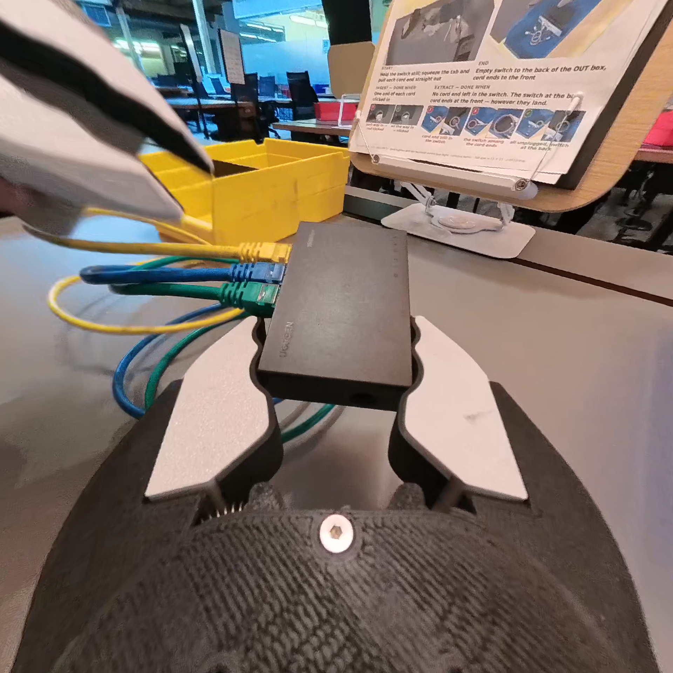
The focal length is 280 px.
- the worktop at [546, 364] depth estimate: 24.7 cm
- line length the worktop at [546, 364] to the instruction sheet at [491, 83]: 32.2 cm
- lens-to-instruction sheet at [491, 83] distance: 32.2 cm
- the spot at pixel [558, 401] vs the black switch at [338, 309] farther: the spot at pixel [558, 401]
